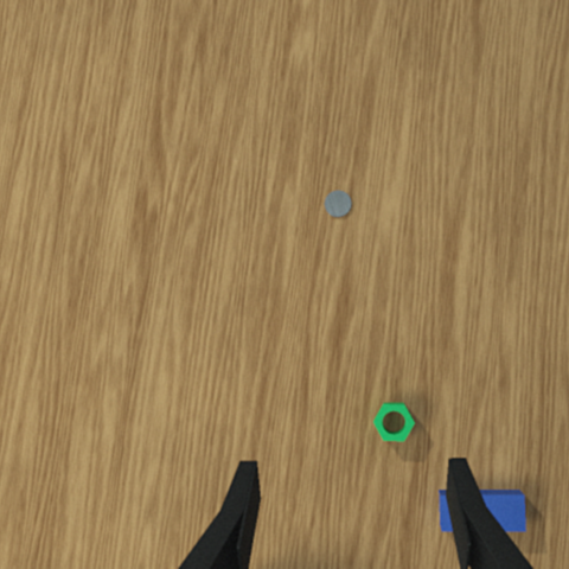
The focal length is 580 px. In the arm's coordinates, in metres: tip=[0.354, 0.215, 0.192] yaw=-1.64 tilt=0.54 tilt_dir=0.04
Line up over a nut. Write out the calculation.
Nut: at (387, 433)
Where the gripper would land: (377, 391)
Gap right in the picture ≈ 0.007 m
Gap up in the picture ≈ -0.028 m
Picture right, in the arm's axes = (cos(yaw), sin(yaw)) = (cos(-1.64), sin(-1.64)) = (-0.069, -0.998)
Picture up, in the arm's axes = (-sin(yaw), cos(yaw)) = (0.998, -0.069)
Move = gap right * picture right + gap up * picture up = 0.007 * (-0.069, -0.998) + (-0.028) * (0.998, -0.069) = (-0.028, -0.005) m
Target = tip + move = (0.354, 0.215) + (-0.028, -0.005) = (0.326, 0.210) m
Distance to move = sqrt((-0.028)^2 + (-0.005)^2) = 0.028 m
Lined up before moving (within 0.02 m)? 0.028 >= 0.02, so no
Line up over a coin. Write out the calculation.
Coin: at (338, 203)
Where the gripper would land: (377, 391)
Gap right in the picture ≈ -0.027 m
Gap up in the picture ≈ 0.142 m
Picture right, in the arm's axes = (cos(yaw), sin(yaw)) = (cos(-1.64), sin(-1.64)) = (-0.069, -0.998)
Picture up, in the arm's axes = (-sin(yaw), cos(yaw)) = (0.998, -0.069)
Move = gap right * picture right + gap up * picture up = -0.027 * (-0.069, -0.998) + 0.142 * (0.998, -0.069) = (0.144, 0.017) m
Target = tip + move = (0.354, 0.215) + (0.144, 0.017) = (0.498, 0.232) m
Distance to move = sqrt(0.144^2 + 0.017^2) = 0.145 m
Lined up before moving (within 0.02 m)? 0.145 >= 0.02, so no
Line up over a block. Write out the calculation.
Block: at (500, 506)
Where the gripper would land: (377, 391)
Gap right in the picture ≈ 0.085 m
Gap up in the picture ≈ -0.078 m
Picture right, in the arm's axes = (cos(yaw), sin(yaw)) = (cos(-1.64), sin(-1.64)) = (-0.069, -0.998)
Picture up, in the arm's axes = (-sin(yaw), cos(yaw)) = (0.998, -0.069)
Move = gap right * picture right + gap up * picture up = 0.085 * (-0.069, -0.998) + (-0.078) * (0.998, -0.069) = (-0.084, -0.079) m
Target = tip + move = (0.354, 0.215) + (-0.084, -0.079) = (0.270, 0.136) m
Distance to move = sqrt((-0.084)^2 + (-0.079)^2) = 0.115 m
Lined up before moving (within 0.02 m)? 0.115 >= 0.02, so no
